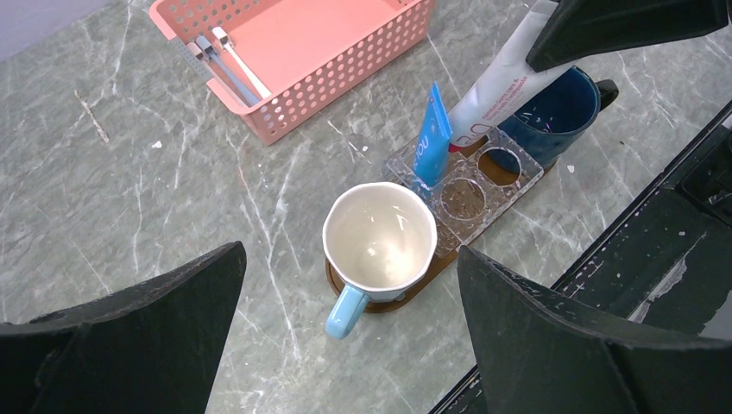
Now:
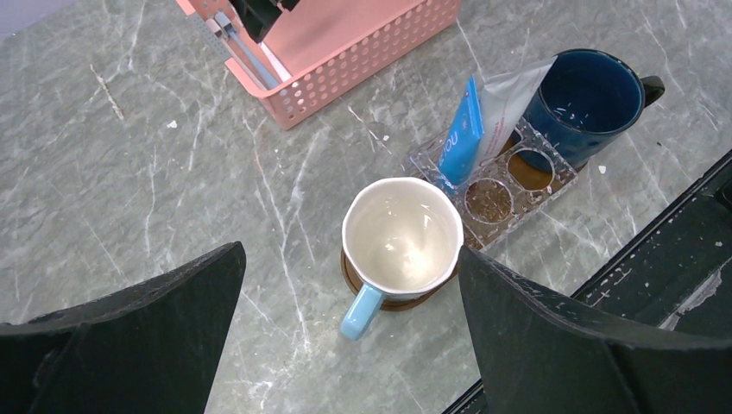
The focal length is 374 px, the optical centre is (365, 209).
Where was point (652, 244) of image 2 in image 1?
[621, 237]
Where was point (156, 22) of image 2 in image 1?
[139, 48]
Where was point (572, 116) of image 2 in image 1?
[538, 119]
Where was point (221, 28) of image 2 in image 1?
[202, 50]
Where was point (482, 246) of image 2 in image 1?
[460, 241]
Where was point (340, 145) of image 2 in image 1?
[321, 157]
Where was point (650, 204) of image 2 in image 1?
[617, 199]
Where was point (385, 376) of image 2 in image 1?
[374, 378]
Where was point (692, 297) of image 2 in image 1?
[661, 284]
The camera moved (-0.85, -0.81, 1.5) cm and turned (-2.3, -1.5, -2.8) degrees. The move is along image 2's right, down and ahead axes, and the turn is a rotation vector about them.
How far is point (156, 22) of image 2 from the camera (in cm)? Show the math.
In image 1: (139, 48)
Lens distortion: small
Corrected for the turn = (139, 48) rotated by (2.3, 1.5, 2.8) degrees = (157, 22)
Shift in x = 157 - 156 = 1 px, too small to triangulate
Depth by eye ≈ 50.5 cm
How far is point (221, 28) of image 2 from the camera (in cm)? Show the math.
In image 1: (202, 50)
Lens distortion: small
Corrected for the turn = (202, 50) rotated by (2.3, 1.5, 2.8) degrees = (219, 26)
Shift in x = 219 - 221 = -2 px, too small to triangulate
Depth by eye ≈ 47.1 cm
